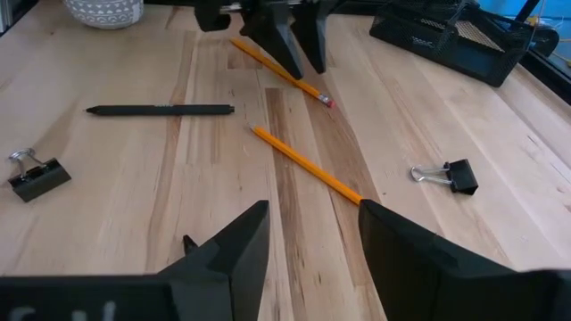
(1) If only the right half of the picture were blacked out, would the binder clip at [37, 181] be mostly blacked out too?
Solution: no
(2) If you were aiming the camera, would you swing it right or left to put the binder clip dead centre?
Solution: left
